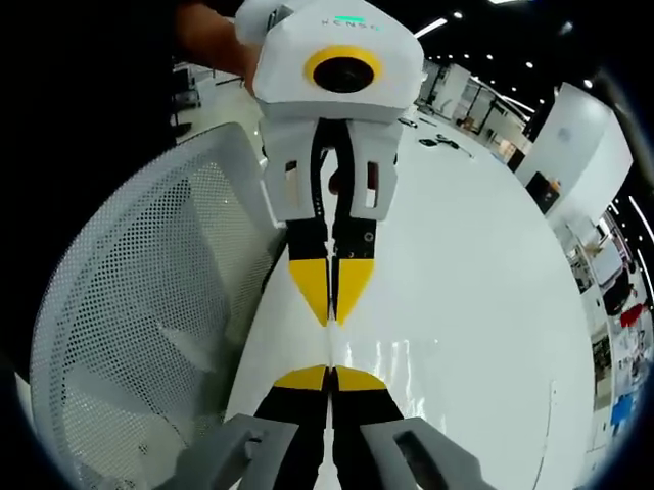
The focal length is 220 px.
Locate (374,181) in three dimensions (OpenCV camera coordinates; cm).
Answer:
(2.6, -4.6, 11.2)

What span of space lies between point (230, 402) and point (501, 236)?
2.130ft

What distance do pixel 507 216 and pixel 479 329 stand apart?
507mm

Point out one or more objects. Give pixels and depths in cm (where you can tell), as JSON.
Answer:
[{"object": "mesh chair", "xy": [133, 327]}, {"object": "table", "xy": [460, 256], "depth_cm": 34.2}]

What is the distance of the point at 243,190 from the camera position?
23.2 cm

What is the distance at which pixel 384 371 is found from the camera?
0.697 ft

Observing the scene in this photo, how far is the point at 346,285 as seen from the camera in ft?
0.442

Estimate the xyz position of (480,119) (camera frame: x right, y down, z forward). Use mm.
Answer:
(4102, -3884, 3699)

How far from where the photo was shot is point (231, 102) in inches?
101.12

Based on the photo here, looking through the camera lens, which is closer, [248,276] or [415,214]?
[248,276]

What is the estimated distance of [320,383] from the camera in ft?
0.289

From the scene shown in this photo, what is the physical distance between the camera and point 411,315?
257 millimetres

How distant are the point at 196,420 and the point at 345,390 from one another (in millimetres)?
179

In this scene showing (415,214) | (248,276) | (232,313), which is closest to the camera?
(232,313)

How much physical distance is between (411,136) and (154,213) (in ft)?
2.757

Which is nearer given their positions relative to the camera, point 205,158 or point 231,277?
point 205,158

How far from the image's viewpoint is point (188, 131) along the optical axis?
6.140ft

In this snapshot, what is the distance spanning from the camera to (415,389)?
0.670 feet
